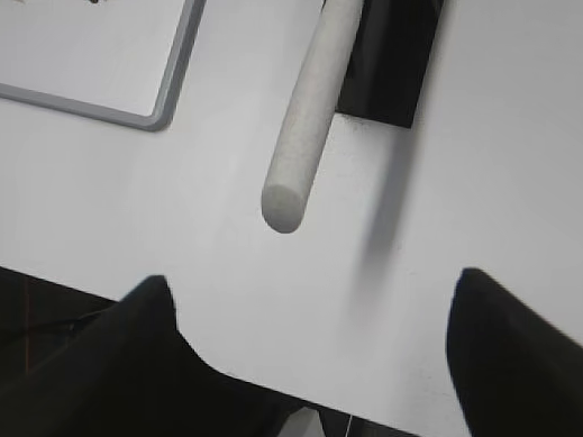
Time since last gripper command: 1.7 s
**What is the depth value of the spot near [310, 109]? Use centimeters. Tell me briefly.**
21.9 centimetres from the camera.

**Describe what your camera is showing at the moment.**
A pale, round-ended rod lies over a white surface next to a black block-like object, with part of a grey frame at the upper left and two dark gripper fingers at the bottom.

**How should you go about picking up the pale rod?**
Line the fingers up on either side of the rod and close them gently across its width so that it doesn't roll or slip.

**Estimate depth: point [43, 387]. Use centimeters. Tell me briefly.**
Depth: 7.9 centimetres.

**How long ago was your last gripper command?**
The last gripper command was 1.7 seconds ago.

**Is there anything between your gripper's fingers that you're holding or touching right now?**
No, the gripper looks open and doesn't appear to be holding or touching anything.

**camera to point [106, 421] distance pls
Use centimeters. Tell me briefly.**
I'd estimate 8.5 centimetres.

**Is it point [28, 246] or point [576, 153] that's farther from the camera? Tell me briefly.**
Point [28, 246] is the farther one.

